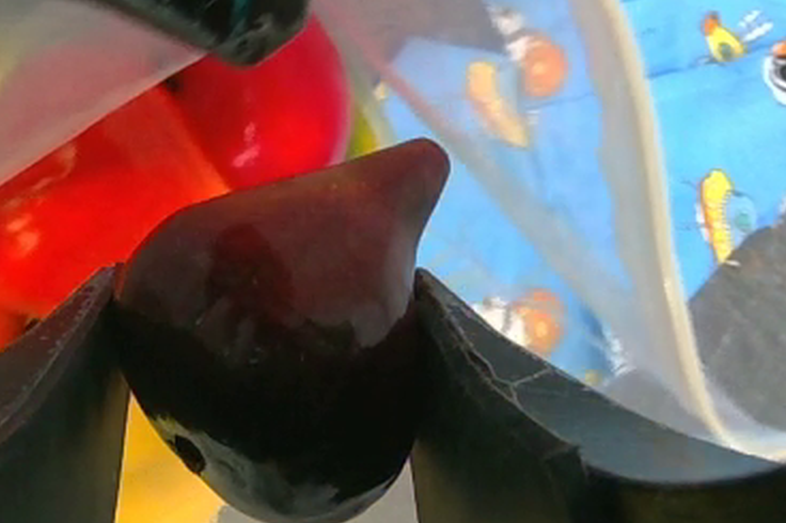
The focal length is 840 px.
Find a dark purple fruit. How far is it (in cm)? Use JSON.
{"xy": [270, 351], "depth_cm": 11.3}
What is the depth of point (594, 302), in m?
0.41
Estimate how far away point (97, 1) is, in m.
0.09
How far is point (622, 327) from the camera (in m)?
0.41
